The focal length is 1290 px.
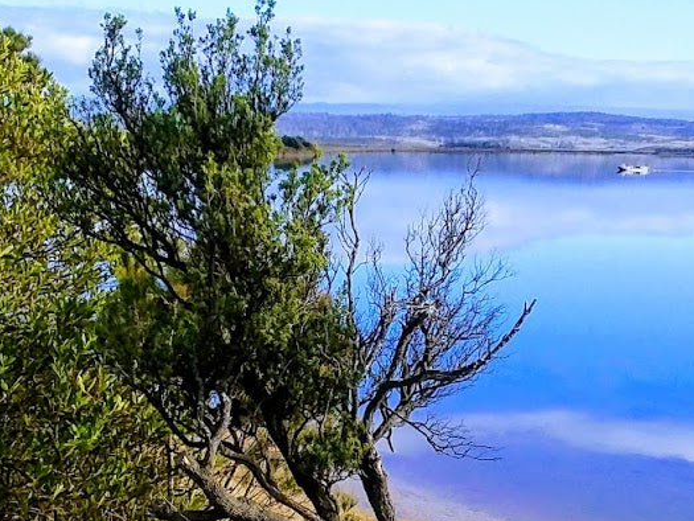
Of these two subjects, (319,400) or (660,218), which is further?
(660,218)

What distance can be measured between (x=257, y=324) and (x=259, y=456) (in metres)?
1.42

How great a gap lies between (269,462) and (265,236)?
2.24m

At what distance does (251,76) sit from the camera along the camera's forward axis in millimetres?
8073

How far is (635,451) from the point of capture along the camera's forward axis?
2506 cm

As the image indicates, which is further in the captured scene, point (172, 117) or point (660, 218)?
point (660, 218)

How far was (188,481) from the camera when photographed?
8666mm

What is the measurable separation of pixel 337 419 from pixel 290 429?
0.36 m

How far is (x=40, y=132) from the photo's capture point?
843 cm

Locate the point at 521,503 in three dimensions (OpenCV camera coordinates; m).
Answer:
(2.85, 3.97, 21.01)

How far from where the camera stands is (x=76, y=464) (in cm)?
705

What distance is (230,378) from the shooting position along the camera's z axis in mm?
7951

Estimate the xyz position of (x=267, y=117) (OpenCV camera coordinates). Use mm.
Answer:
(-497, -897, 8077)

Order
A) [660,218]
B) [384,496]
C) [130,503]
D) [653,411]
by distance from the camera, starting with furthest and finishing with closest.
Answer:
[660,218], [653,411], [384,496], [130,503]

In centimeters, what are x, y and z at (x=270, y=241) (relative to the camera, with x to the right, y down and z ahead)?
(-46, -11, 764)

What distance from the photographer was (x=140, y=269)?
28.7 ft

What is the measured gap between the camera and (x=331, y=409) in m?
8.17

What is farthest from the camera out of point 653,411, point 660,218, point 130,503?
point 660,218

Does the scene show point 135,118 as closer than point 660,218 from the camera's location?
Yes

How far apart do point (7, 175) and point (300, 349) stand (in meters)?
2.29

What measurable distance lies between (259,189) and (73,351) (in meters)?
1.52

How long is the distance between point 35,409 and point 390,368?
2399mm

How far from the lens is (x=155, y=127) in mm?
8044
